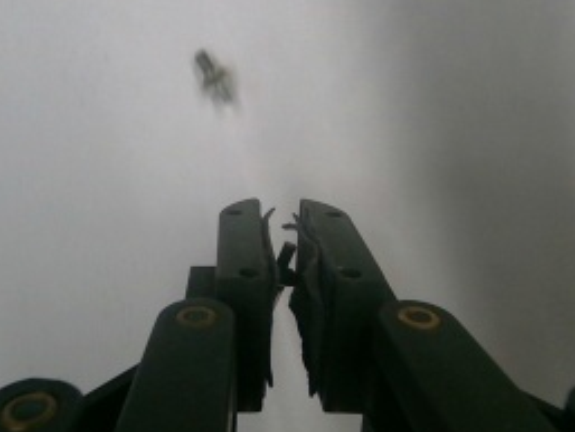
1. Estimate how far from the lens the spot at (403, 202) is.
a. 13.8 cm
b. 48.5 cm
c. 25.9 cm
a.
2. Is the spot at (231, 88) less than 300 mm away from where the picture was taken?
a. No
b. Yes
b.
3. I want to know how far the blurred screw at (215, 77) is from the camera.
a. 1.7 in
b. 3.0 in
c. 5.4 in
c.
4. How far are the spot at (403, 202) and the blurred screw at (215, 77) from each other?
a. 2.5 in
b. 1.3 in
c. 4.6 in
a.
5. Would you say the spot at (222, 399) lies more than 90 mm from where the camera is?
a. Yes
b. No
b.
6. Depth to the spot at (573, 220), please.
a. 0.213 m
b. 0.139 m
b.
